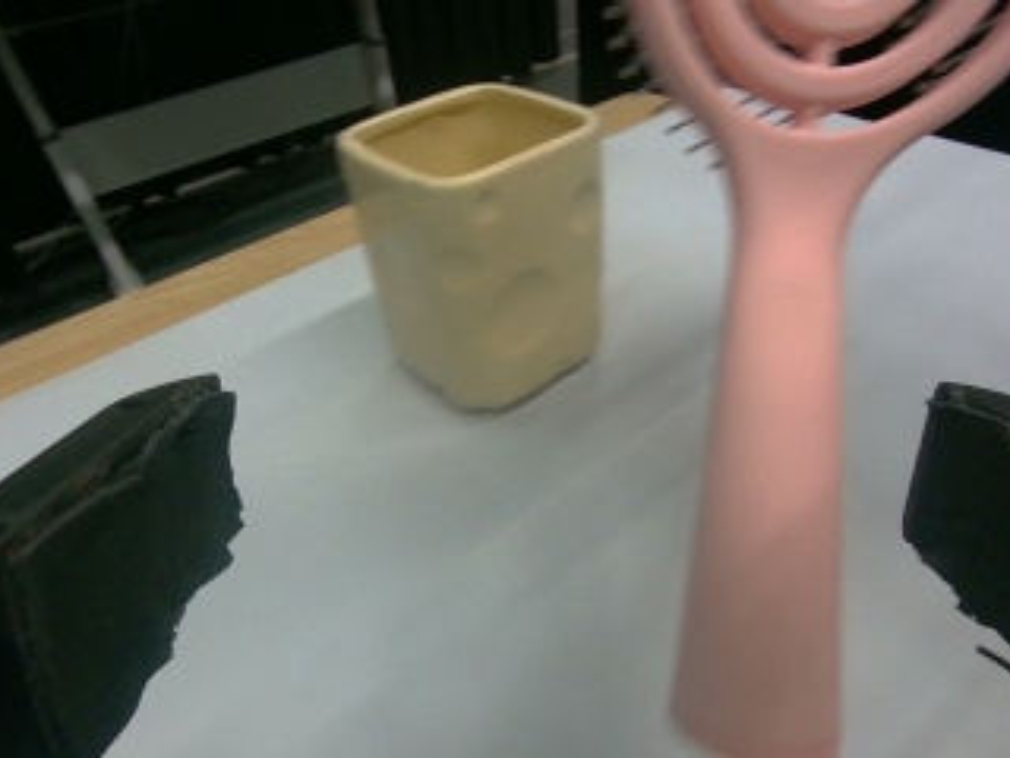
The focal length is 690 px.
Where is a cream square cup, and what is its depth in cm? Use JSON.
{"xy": [493, 238], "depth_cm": 24.4}
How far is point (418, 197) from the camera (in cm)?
23.6
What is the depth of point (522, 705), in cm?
20.5
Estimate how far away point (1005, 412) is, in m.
0.077
